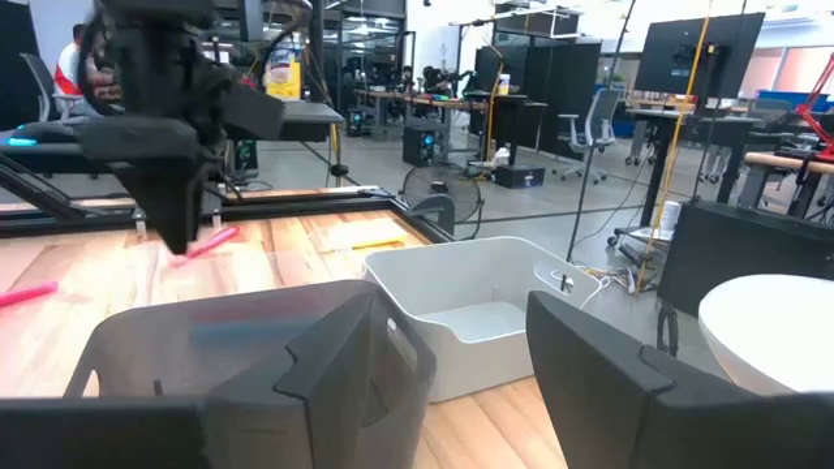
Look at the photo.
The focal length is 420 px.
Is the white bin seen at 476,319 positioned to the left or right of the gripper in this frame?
Right
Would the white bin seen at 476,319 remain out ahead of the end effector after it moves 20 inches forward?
No
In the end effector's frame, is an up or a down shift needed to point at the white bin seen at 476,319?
Down
